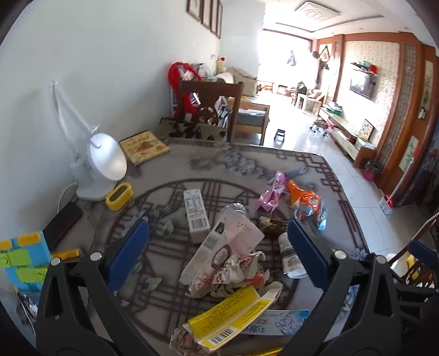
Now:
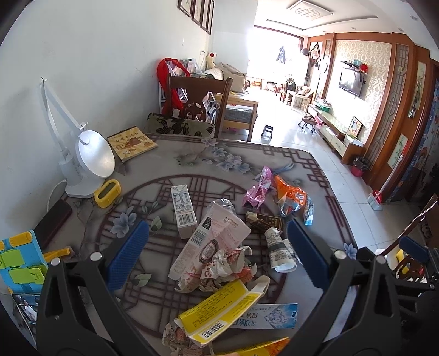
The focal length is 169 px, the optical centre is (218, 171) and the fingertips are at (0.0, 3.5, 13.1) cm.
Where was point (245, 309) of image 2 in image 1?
[256, 315]
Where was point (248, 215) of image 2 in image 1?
[262, 220]
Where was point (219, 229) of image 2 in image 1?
[232, 234]
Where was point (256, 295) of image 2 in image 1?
[268, 301]
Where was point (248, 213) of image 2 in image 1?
[261, 218]
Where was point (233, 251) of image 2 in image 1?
[246, 257]
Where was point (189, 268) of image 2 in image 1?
[201, 273]
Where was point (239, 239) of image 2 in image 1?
[252, 245]
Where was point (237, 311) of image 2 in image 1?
[248, 317]
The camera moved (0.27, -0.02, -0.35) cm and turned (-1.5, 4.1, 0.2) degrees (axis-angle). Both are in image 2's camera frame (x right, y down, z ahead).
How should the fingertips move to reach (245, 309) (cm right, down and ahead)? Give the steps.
Same point in image 1: (256, 315)
Lens distortion: too large to triangulate
Depth by eye ≈ 16.2 cm
Right of the camera ≈ 3.6 cm
Down from the camera ≈ 17.8 cm
Offset = (right, down, depth) − fingertips = (3.6, 17.8, 16.2) − (0.0, 3.5, 13.1) = (3.6, 14.3, 3.1) cm
Between the fingers? no
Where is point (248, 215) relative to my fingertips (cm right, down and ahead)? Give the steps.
Same point in image 1: (262, 220)
Lens distortion: small
Without the rotation = (262, 220) rotated by (1.5, -4.1, -0.2) degrees = (249, 214)
Parallax in x = 249 − 248 = 1 px, too small to triangulate
Depth by eye ≈ 35.8 cm
Right of the camera ≈ 6.7 cm
Down from the camera ≈ 9.6 cm
Offset = (right, down, depth) − fingertips = (6.7, 9.6, 35.8) − (0.0, 3.5, 13.1) = (6.7, 6.1, 22.7) cm
Between the fingers? no
